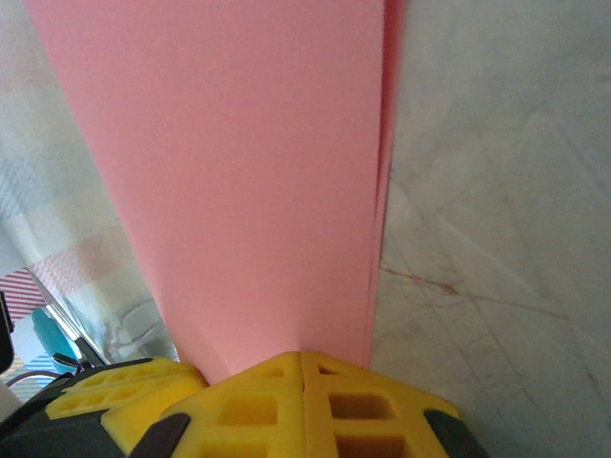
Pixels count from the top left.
> How far is the surface at [203, 100] from where the picture was taken?
A. 61mm B. 30mm
A
> What margin of depth does the surface at [165, 252] have over the surface at [227, 413]?
A. 22mm B. 41mm
B
> Which has more distance from the camera: the surface at [140, 237] or the surface at [270, 359]?
A. the surface at [270, 359] B. the surface at [140, 237]
B
